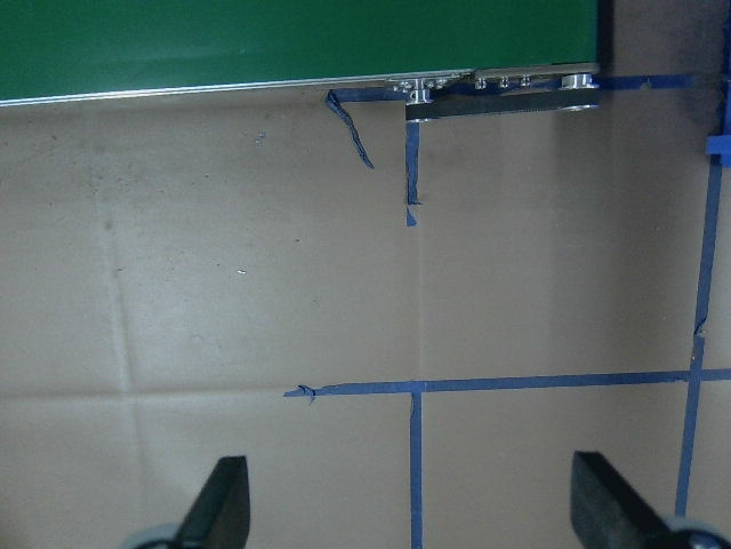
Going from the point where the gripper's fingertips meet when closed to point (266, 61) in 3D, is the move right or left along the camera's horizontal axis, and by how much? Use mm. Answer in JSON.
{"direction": "left", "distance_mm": 75}

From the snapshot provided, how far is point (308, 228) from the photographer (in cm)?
42.7

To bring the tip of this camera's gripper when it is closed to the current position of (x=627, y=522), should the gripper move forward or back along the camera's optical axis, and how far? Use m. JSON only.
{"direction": "back", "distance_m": 0.047}

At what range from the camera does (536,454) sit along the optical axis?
46.9 centimetres

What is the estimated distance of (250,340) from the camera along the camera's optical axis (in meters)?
0.447

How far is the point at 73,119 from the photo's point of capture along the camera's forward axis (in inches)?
16.08

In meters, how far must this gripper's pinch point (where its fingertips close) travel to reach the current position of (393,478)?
0.338

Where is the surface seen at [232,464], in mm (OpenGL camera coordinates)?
(-36, -50, -140)

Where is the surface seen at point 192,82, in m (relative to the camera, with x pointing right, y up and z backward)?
(-0.110, 0.120, -0.334)

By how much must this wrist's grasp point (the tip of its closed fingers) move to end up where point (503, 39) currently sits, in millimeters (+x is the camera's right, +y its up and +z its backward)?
(72, 203, -168)

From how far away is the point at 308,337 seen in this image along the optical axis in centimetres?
44.7

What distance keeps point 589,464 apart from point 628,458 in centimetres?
39.5

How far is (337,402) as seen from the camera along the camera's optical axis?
45.9 centimetres

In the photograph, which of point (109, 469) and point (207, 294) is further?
point (109, 469)

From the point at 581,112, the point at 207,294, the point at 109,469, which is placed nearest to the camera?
the point at 581,112

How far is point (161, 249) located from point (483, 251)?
0.857ft

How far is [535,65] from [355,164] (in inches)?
5.87

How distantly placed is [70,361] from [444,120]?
37.0 centimetres

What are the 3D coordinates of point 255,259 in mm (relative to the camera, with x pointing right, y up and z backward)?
(-92, 13, -433)

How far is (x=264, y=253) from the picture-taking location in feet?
1.415

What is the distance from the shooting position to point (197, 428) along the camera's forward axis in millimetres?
465

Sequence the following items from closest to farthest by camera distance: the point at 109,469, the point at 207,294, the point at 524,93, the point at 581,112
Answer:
the point at 524,93
the point at 581,112
the point at 207,294
the point at 109,469

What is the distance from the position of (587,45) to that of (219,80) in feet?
0.754

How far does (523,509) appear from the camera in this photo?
0.481 m

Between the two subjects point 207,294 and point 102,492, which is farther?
point 102,492

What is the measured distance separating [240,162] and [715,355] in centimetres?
42.6
